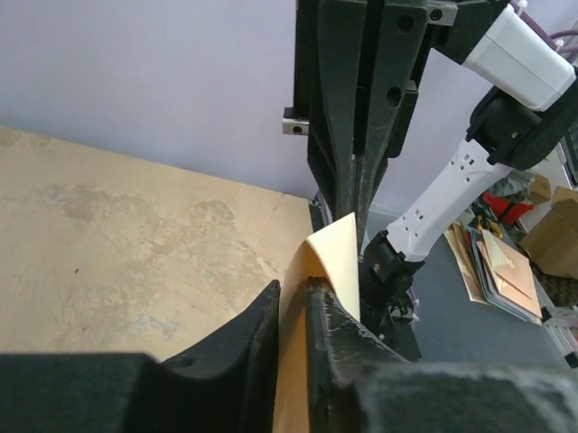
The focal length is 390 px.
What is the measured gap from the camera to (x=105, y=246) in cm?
59.4

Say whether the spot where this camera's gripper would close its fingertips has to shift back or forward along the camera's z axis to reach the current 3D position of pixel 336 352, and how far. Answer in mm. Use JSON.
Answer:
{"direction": "back", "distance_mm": 70}

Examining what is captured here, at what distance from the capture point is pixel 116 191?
68.3 centimetres

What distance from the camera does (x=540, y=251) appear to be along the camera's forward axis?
4.291 feet

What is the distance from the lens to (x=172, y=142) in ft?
2.56

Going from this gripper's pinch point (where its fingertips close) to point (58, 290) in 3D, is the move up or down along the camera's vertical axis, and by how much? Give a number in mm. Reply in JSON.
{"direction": "down", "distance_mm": 71}

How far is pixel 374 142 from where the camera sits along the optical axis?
19.4 cm

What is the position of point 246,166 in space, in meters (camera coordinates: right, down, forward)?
(-0.088, -0.105, 0.826)

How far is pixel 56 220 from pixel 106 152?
0.19 metres

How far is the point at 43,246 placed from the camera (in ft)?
1.84

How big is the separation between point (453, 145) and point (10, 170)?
82.4 centimetres

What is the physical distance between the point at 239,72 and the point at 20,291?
0.47m

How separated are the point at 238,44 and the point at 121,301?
0.45 meters

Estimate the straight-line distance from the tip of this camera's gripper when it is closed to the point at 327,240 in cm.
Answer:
2.0

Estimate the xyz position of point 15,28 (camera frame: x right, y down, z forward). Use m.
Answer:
(-0.423, -0.293, 0.638)

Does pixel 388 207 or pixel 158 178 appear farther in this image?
pixel 388 207

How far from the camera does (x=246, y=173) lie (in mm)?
840

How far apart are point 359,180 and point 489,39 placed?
237mm

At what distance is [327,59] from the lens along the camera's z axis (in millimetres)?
185

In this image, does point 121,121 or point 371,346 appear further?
point 121,121

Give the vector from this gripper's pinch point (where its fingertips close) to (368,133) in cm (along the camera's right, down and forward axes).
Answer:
(3.6, -6.7, 4.5)

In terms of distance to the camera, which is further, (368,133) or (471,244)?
(471,244)

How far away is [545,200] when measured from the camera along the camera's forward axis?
202.2cm

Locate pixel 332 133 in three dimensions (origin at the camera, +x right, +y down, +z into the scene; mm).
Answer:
(23, -42, 195)

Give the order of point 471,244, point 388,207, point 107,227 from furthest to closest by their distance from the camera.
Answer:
point 388,207, point 471,244, point 107,227

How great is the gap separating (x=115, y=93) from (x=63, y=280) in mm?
352

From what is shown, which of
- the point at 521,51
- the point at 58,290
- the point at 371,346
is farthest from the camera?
the point at 58,290
